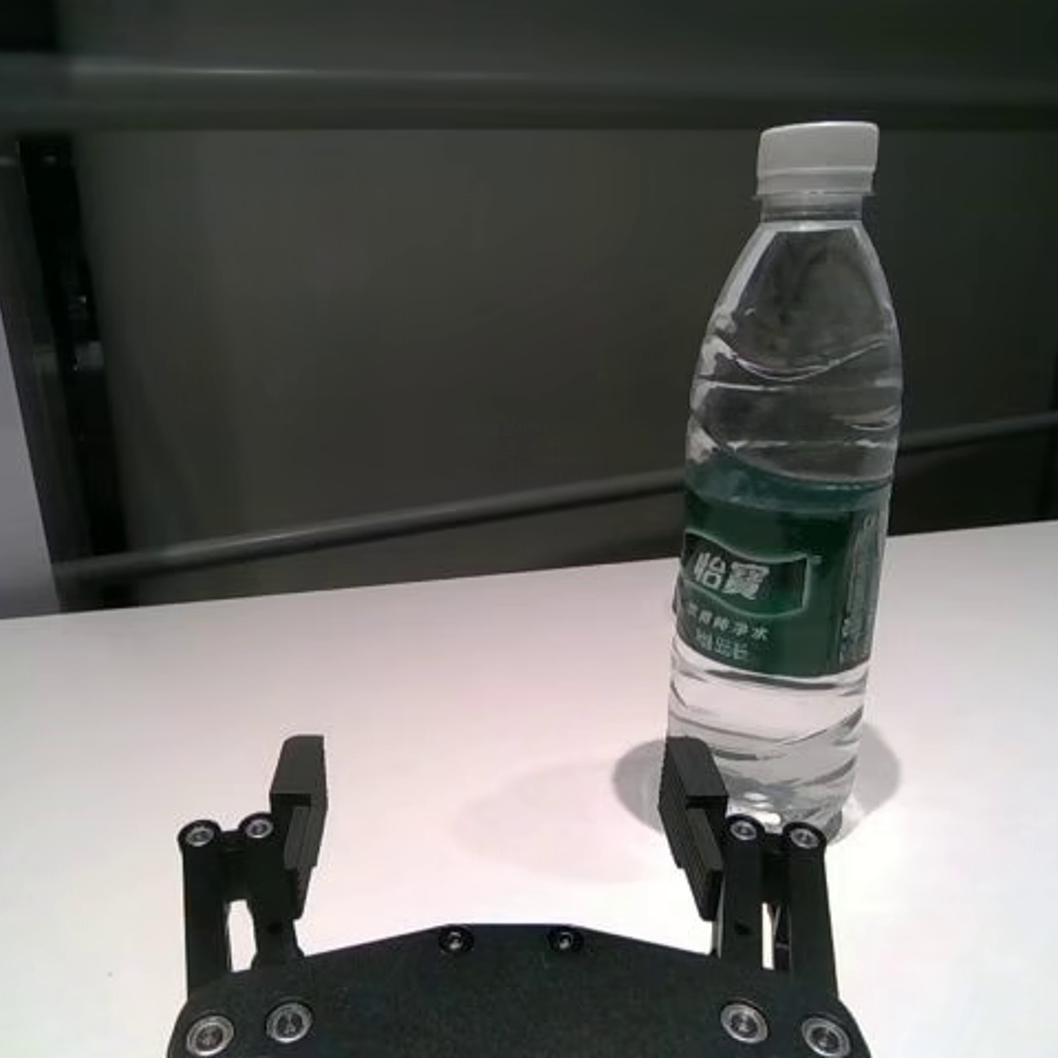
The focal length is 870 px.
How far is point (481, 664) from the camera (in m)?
0.412
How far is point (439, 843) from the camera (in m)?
0.291
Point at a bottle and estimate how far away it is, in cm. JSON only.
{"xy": [796, 391], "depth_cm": 23.7}
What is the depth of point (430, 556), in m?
0.954
